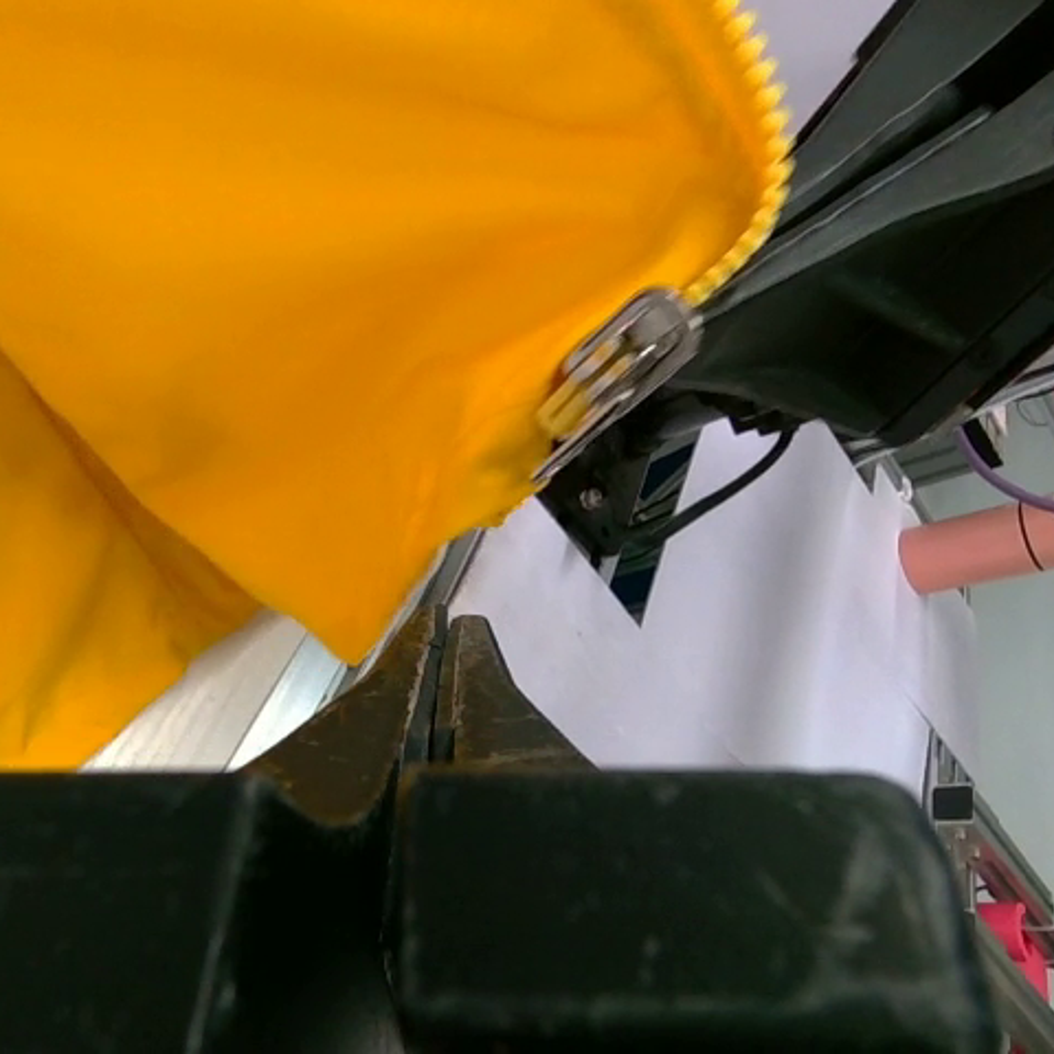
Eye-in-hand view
Would you mind estimating how wide the metal zipper slider at (613, 372) is (millimeters)?
12 mm.

The metal zipper slider at (613, 372): how long?
A) 8 mm
B) 29 mm
C) 4 mm
D) 15 mm
B

depth of the pink cylinder at (991, 547)
A) 427 mm
B) 754 mm
C) 241 mm
B

